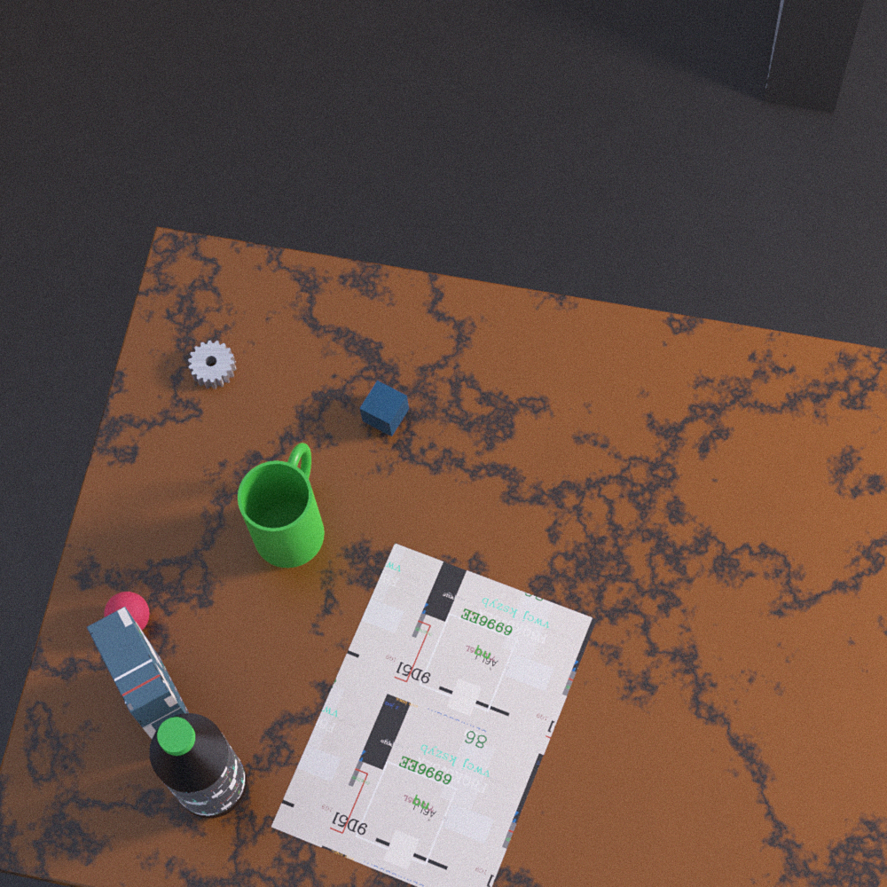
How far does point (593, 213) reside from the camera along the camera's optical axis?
9.959ft

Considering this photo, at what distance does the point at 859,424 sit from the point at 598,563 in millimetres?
297

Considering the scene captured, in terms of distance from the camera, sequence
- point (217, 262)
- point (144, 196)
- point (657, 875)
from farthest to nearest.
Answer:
point (144, 196) > point (217, 262) > point (657, 875)

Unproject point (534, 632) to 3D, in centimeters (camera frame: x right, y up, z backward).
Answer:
(8.7, -18.1, -188.9)

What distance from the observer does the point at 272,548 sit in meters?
1.87

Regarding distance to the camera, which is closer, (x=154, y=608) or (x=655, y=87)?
(x=154, y=608)

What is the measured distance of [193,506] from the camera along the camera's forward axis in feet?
6.40

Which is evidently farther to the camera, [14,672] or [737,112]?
[737,112]

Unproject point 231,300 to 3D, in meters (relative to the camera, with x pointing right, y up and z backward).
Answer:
(-0.217, 0.147, -2.031)

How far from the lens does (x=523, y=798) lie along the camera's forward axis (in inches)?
72.11

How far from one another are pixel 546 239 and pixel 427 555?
119.2cm

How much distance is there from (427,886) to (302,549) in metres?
0.34

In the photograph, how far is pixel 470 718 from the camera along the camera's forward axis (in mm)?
1861

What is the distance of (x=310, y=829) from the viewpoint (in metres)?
1.83

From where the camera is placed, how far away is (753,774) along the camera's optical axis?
183.1 cm

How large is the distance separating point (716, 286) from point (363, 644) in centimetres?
126.8

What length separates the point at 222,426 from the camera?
6.498 feet

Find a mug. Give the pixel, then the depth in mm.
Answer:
(279, 506), 1942 mm
